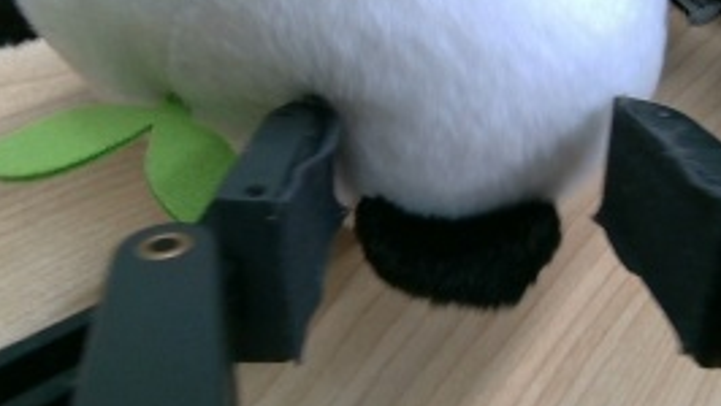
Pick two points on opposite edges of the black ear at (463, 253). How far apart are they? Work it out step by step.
True size: about 3.5 cm
Opposite edges: (363, 251), (550, 255)
Size in the image = sqrt((550 - 363)^2 + (255 - 251)^2) = 187 px
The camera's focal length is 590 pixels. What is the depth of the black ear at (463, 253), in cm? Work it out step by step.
Distance from the camera = focal length * true size / size in the image = 590 * 3.5 / 187 = 11.0 cm
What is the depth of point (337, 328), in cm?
14.6
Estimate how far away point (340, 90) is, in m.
0.095
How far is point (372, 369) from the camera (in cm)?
14.2
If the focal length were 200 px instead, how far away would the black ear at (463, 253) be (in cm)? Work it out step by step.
Distance from the camera = focal length * true size / size in the image = 200 * 3.5 / 187 = 3.7 cm
